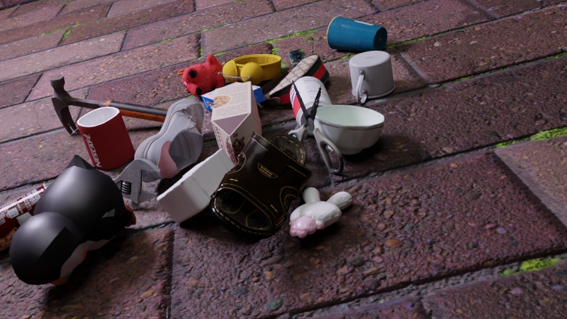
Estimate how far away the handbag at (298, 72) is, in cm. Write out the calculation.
Edge pixels: (266, 103), (323, 63)
True size across the line of sight ≈ 14.7 cm
Apparent size = √((323 − 266)² + (103 − 63)²) = 70 px
Focal length ≈ 590 px
Distance from the camera = focal length × true size / apparent size = 590 × 14.7 / 70 = 123.9 cm
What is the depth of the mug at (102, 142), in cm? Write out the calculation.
Edge pixels: (94, 109), (116, 168)
True size across the line of sight ≈ 12.6 cm
Apparent size = √((116 − 94)² + (168 − 109)²) = 63 px
Distance from the camera = focal length × true size / apparent size = 590 × 12.6 / 63 = 118.0 cm
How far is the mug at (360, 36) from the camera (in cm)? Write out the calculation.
Edge pixels: (327, 30), (386, 43)
True size across the line of sight ≈ 13.9 cm
Apparent size = √((386 − 327)² + (43 − 30)²) = 60 px
Distance from the camera = focal length × true size / apparent size = 590 × 13.9 / 60 = 136.7 cm
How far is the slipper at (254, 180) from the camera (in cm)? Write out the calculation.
Edge pixels: (292, 136), (233, 231)
True size across the line of sight ≈ 16.2 cm
Apparent size = √((292 − 233)² + (231 − 136)²) = 112 px
Distance from the camera = focal length × true size / apparent size = 590 × 16.2 / 112 = 85.3 cm
